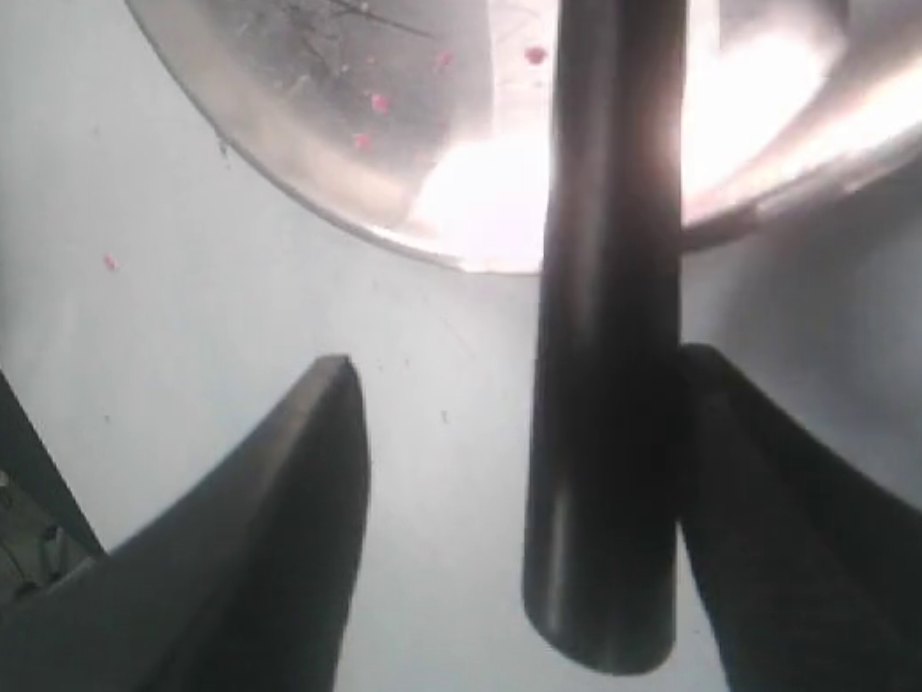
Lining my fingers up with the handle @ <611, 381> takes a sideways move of 1.2 centimetres to the right.
